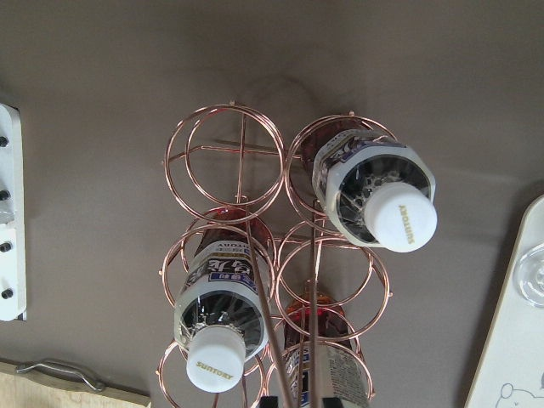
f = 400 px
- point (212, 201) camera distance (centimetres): 41.9
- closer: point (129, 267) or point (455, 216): point (455, 216)
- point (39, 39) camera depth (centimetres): 40.0
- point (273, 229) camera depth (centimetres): 41.9
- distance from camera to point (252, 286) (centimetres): 26.1
